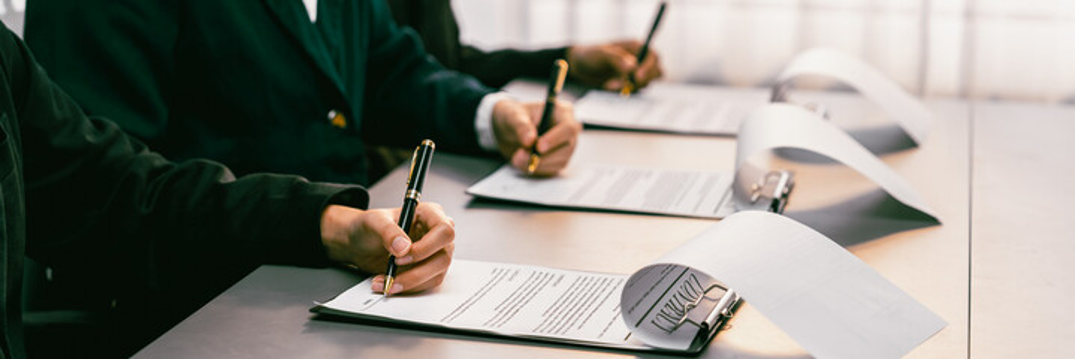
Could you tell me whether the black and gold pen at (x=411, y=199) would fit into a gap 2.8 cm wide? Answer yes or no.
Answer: yes
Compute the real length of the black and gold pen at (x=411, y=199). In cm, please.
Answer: ~14 cm
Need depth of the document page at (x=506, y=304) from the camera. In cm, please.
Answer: ~148 cm
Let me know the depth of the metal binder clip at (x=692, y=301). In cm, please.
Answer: ~144 cm
